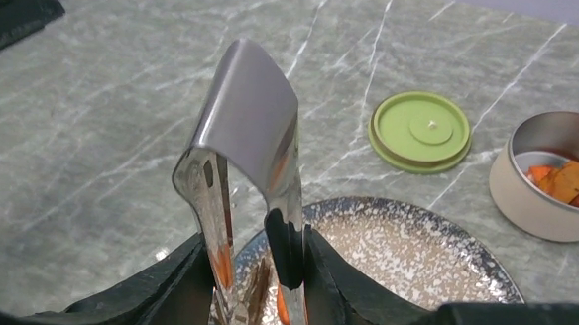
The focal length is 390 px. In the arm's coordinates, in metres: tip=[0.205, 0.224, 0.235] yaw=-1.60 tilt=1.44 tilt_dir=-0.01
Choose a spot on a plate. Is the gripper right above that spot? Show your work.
Plate: pixel (402, 245)
Spot straight below the gripper: (258, 237)
Gap right in the image ~ 0.102 m
Gap up in the image ~ 0.092 m (as if seen from straight overhead; perspective puts the point's pixel below the landing spot)
Image right, in the arm's axes = (cos(yaw), sin(yaw)) = (cos(-1.60), sin(-1.60)) = (-0.029, -1.000)
Image up, in the arm's axes = (-sin(yaw), cos(yaw)) = (1.000, -0.029)
Move = gap right * image right + gap up * image up = 0.102 * (-0.029, -1.000) + 0.092 * (1.000, -0.029) = (0.089, -0.105) m
Goal = tip + move = (0.205, 0.224) + (0.089, -0.105) = (0.294, 0.119) m
Length of the move = sqrt(0.089**2 + (-0.105)**2) = 0.138 m
Lined up (within 0.02 m)? 0.138 >= 0.02, so no
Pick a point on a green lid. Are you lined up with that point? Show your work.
Green lid: pixel (419, 132)
Spot straight below the gripper: (258, 237)
Gap right in the image ~ 0.144 m
Gap up in the image ~ 0.227 m
Image right, in the arm's axes = (cos(yaw), sin(yaw)) = (cos(-1.60), sin(-1.60)) = (-0.029, -1.000)
Image up, in the arm's axes = (-sin(yaw), cos(yaw)) = (1.000, -0.029)
Move = gap right * image right + gap up * image up = 0.144 * (-0.029, -1.000) + 0.227 * (1.000, -0.029) = (0.223, -0.151) m
Goal = tip + move = (0.205, 0.224) + (0.223, -0.151) = (0.428, 0.073) m
Length of the move = sqrt(0.223**2 + (-0.151)**2) = 0.269 m
Lined up (within 0.02 m)? 0.269 >= 0.02, so no
